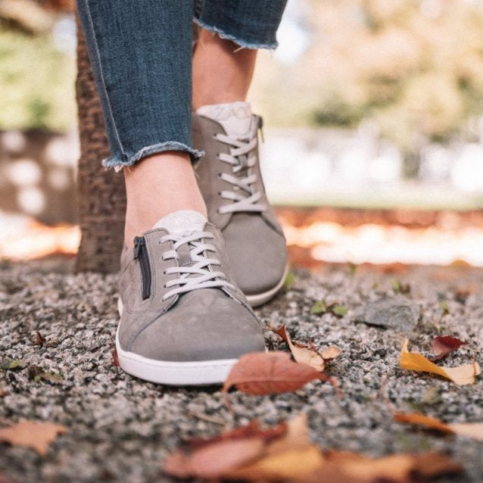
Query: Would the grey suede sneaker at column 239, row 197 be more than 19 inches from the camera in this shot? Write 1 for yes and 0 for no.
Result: 1
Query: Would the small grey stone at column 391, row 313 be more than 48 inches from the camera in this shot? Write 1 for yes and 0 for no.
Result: 0
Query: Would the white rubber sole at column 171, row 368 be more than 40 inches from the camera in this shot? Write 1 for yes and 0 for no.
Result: 0
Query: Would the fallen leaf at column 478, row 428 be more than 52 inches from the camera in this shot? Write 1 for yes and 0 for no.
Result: 0
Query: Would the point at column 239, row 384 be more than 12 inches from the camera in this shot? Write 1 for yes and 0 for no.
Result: 1
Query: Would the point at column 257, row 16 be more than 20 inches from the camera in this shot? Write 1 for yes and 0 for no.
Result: 1
